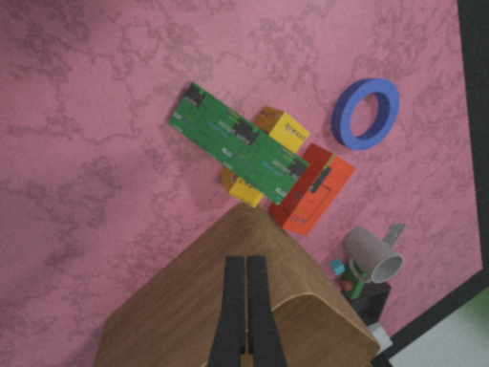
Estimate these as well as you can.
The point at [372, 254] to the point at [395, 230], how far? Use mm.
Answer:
178 millimetres
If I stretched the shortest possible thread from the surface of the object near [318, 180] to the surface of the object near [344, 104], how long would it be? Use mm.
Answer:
24 millimetres
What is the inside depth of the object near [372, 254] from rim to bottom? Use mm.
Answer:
92 millimetres
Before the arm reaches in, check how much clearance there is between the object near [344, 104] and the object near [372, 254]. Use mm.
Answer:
210 millimetres
